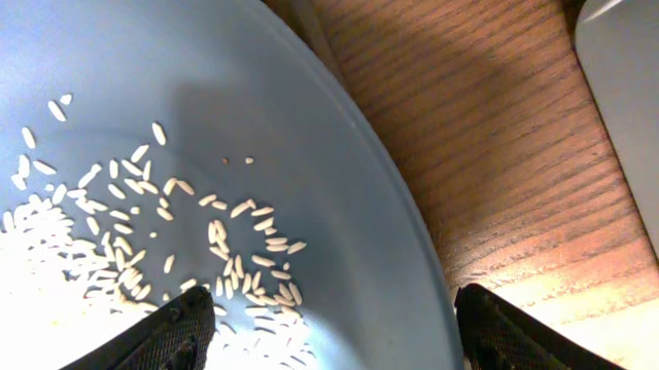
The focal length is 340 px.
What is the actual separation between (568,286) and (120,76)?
5.75 inches

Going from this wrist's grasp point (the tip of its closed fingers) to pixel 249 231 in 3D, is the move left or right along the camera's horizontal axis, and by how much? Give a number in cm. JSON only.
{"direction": "left", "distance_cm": 2.3}

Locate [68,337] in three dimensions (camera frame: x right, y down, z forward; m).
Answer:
(-0.087, 0.050, 0.110)

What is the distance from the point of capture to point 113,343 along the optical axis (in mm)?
62

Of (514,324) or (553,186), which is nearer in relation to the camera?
(514,324)

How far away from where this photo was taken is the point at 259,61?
86 millimetres

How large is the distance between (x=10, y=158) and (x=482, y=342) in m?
0.145

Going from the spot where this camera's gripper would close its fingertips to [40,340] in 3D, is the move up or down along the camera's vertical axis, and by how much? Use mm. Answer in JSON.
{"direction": "down", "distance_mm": 18}

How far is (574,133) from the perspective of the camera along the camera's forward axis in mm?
96

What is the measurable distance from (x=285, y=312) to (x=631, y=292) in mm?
105

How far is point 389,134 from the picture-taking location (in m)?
0.098

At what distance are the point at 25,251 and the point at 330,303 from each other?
0.327 feet

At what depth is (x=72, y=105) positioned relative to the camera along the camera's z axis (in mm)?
96

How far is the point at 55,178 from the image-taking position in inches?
3.98

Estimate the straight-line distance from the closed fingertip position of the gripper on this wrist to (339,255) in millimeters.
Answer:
14

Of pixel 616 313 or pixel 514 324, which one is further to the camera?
pixel 616 313

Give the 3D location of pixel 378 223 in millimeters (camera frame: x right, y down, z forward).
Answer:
(13, 10, 90)

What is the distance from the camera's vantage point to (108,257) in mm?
104

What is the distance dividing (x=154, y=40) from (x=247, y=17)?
0.089 feet

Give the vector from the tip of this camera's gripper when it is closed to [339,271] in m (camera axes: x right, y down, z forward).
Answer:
(0.003, -0.009, 0.002)

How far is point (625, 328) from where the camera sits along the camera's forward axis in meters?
0.103

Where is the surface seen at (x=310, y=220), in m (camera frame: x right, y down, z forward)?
(-0.006, 0.010, 0.096)

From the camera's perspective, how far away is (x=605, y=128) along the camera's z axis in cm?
9.5

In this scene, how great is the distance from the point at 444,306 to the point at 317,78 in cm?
6.8
